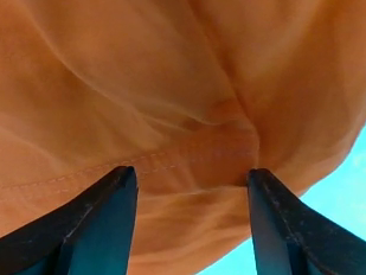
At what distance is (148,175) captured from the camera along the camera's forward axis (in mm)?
173

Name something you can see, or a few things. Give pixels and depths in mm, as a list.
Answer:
- orange t-shirt [122, 12]: 128 mm

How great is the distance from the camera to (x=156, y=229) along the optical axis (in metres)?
0.19

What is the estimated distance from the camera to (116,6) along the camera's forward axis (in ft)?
0.41

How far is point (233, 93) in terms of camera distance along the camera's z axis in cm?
14.6

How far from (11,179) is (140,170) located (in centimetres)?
5.3

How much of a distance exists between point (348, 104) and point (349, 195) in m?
0.06

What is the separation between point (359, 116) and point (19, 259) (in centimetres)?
10.6

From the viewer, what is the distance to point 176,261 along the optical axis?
197 mm

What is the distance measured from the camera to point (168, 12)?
12.7cm

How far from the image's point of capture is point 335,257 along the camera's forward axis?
75mm

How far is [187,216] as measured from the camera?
0.604 feet

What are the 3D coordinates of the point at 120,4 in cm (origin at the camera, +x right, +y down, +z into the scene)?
(-1.7, -3.6, 12.6)

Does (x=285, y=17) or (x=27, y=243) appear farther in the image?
(x=285, y=17)

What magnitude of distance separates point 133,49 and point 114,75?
0.01 m

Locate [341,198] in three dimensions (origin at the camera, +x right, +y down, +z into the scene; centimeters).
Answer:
(6.6, 2.5, 18.9)

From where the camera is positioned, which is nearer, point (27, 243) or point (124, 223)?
point (27, 243)

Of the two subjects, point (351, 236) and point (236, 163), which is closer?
point (351, 236)
